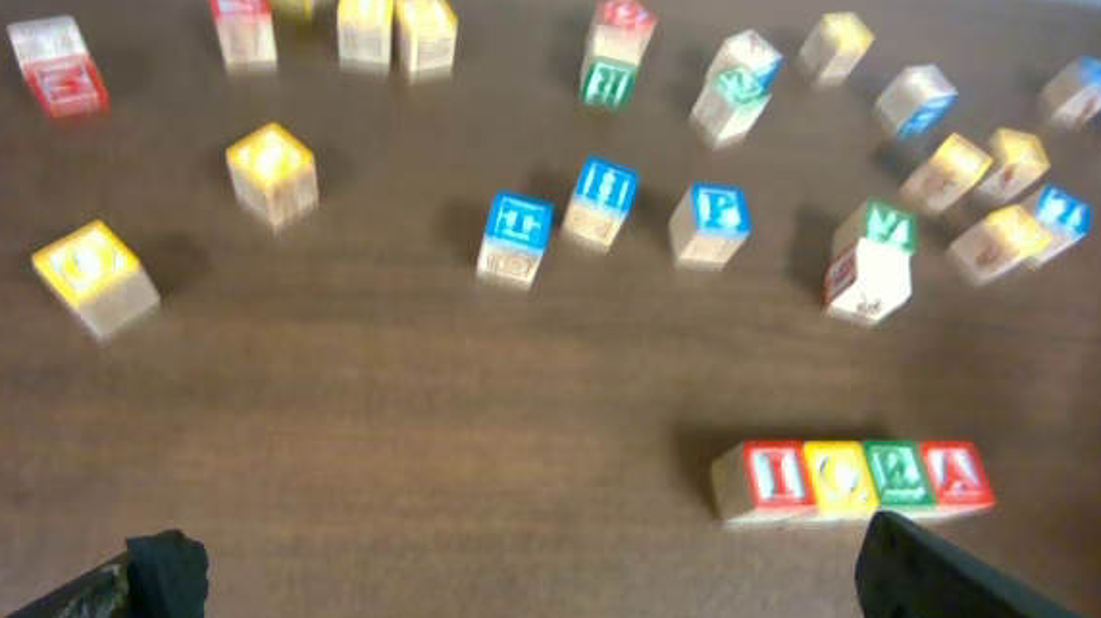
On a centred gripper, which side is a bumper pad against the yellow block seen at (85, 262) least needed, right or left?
right

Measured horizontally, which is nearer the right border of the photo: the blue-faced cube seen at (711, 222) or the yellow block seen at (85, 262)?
the blue-faced cube

